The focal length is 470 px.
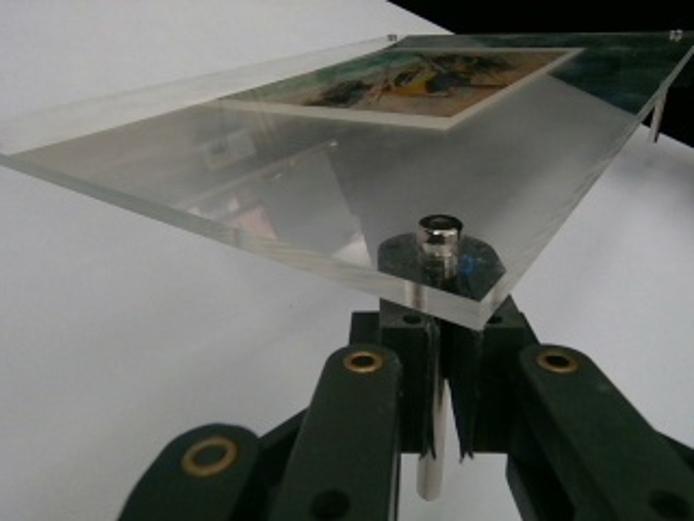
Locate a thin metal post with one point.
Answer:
(428, 456)

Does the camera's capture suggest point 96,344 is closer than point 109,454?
No

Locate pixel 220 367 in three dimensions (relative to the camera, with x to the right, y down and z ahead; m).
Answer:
(-0.040, 0.034, 0.153)

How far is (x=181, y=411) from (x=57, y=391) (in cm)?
3.5

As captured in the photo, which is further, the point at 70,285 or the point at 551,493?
the point at 70,285

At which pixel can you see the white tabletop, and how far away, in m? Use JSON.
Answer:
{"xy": [87, 359], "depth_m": 0.148}

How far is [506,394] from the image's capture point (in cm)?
7.7

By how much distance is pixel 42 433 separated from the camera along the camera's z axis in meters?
0.130

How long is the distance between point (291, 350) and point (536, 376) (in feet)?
0.350

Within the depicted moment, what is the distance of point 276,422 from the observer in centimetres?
14.2

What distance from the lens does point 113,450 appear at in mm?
129

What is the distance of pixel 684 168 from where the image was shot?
341mm

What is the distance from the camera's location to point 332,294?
7.27 inches

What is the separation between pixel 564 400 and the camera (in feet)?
0.200

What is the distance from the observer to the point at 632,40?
300 millimetres

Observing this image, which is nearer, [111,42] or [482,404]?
[482,404]

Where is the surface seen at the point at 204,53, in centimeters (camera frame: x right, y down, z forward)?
(-10.0, -14.7, 34.0)

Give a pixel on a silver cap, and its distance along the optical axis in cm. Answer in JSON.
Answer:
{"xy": [439, 231], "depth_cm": 8.8}

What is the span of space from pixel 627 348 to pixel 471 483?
10.4cm

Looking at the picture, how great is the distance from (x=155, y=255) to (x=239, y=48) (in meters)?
0.231
